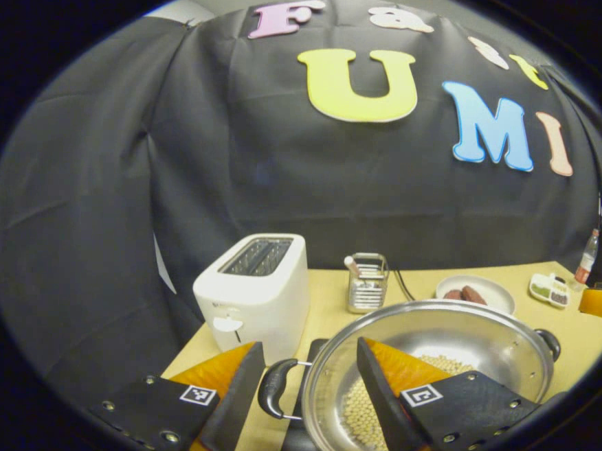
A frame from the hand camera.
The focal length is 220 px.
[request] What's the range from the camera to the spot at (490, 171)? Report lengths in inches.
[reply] 18.7
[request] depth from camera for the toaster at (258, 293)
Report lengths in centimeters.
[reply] 23.4
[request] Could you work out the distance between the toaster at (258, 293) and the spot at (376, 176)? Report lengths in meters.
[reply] 0.460
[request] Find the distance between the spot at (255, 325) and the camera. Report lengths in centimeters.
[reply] 23.3
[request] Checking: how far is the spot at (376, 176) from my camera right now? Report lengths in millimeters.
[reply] 543
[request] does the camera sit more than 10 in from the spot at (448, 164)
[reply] yes
